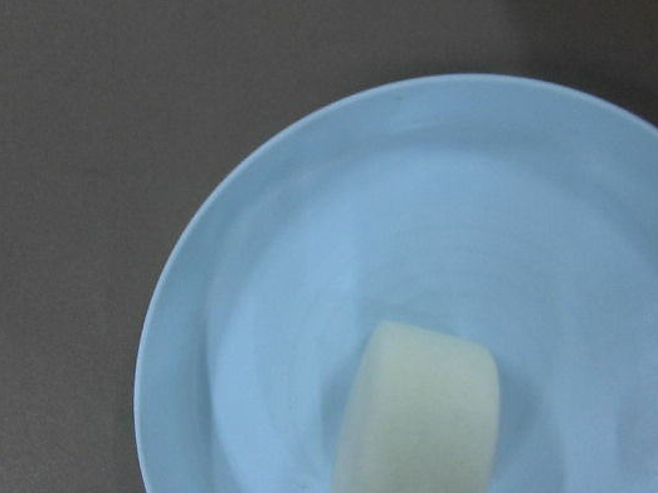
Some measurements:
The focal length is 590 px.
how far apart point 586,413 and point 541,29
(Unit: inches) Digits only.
4.6
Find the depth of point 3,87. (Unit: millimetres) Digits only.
180
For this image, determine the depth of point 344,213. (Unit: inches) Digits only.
7.0
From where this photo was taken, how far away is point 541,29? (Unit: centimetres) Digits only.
17.7
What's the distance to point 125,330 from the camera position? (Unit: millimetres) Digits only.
183
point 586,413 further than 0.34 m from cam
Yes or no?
no
